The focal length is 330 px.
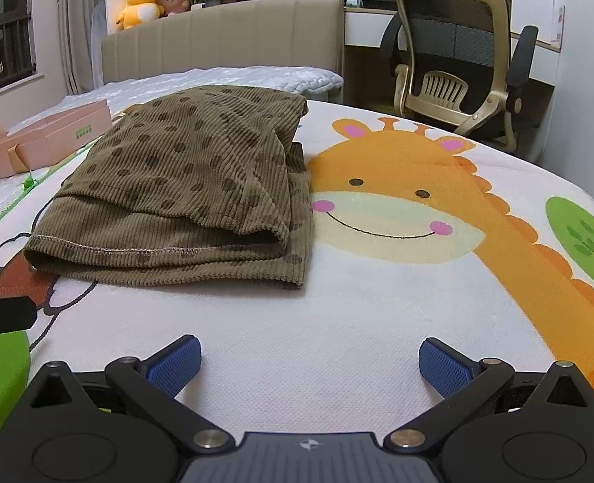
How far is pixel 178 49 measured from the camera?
4.614ft

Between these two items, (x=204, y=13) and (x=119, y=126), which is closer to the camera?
(x=119, y=126)

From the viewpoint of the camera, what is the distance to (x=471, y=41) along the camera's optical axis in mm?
1022

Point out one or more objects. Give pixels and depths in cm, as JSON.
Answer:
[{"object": "headboard", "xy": [224, 39], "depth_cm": 132.5}]

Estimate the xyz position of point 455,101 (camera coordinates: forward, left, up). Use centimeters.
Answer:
(100.5, -54.3, 49.8)

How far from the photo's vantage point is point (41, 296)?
0.473ft

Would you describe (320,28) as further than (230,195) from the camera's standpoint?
Yes

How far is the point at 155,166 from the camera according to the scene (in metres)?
0.185

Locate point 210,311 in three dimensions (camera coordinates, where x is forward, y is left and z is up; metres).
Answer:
(0.139, 0.037, -0.030)

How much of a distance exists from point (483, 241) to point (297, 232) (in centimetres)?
11.2

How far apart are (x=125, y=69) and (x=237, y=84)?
1172 millimetres

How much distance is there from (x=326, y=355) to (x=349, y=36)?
1462 mm

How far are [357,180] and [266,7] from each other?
1383mm

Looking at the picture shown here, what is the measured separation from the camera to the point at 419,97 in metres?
1.117

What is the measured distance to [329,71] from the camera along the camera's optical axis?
47.71 inches

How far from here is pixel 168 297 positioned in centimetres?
14.5

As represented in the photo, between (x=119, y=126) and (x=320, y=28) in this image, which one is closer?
(x=119, y=126)

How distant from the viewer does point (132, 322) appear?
132 millimetres
